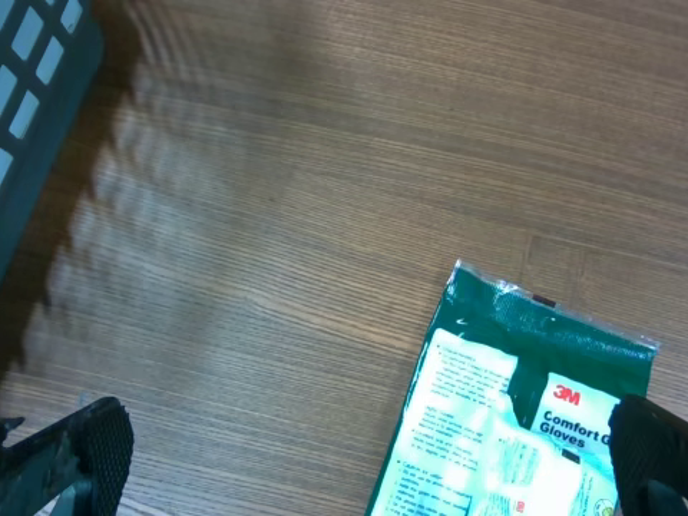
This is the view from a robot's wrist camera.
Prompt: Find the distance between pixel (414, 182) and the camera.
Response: 31 centimeters

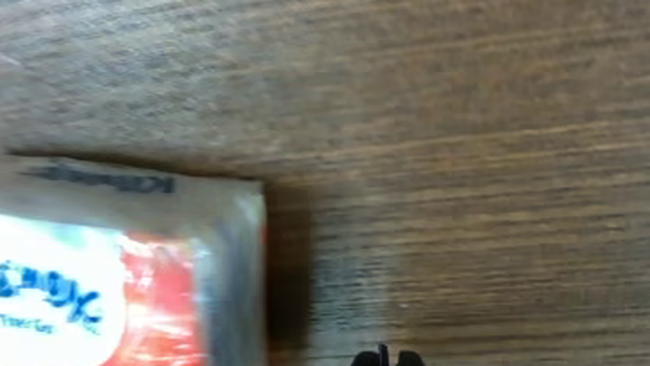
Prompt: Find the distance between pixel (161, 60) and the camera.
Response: 10 centimeters

